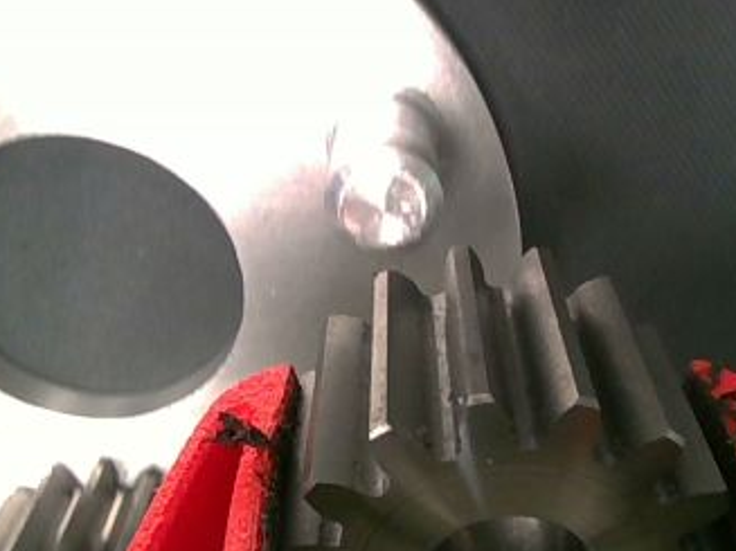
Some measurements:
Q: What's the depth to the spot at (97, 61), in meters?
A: 0.124
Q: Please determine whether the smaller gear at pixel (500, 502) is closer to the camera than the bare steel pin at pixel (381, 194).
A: Yes
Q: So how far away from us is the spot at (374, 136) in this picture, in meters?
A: 0.116
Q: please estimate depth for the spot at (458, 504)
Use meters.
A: 0.078
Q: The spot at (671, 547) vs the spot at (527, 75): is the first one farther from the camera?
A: No
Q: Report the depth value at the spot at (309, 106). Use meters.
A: 0.127
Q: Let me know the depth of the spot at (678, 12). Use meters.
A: 0.125
